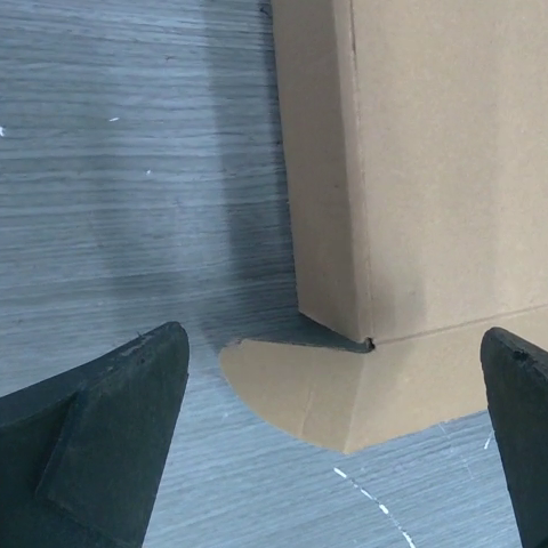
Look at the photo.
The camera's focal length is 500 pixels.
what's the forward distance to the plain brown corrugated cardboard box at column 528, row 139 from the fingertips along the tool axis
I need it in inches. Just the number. 3.2
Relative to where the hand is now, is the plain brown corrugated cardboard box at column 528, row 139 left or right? right
